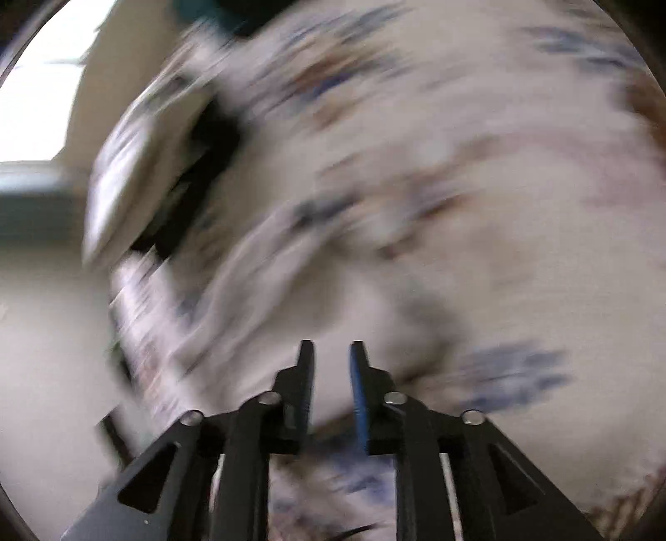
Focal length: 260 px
Query: What's the camera depth reading for the spot at (190, 219)?
A: 16.8 cm
B: 80.9 cm
C: 177.7 cm
D: 36.8 cm
Result: D: 36.8 cm
Query: How far away does the spot at (217, 454) sit from the point where this was shot?
A: 1.0 cm
B: 1.9 cm
C: 3.4 cm
D: 6.2 cm
Result: D: 6.2 cm
Query: i need the depth for the spot at (298, 400)
A: 7.9 cm
B: 12.8 cm
Result: A: 7.9 cm
Query: distance camera the spot at (213, 222)
A: 32.6 cm
B: 66.3 cm
Result: A: 32.6 cm
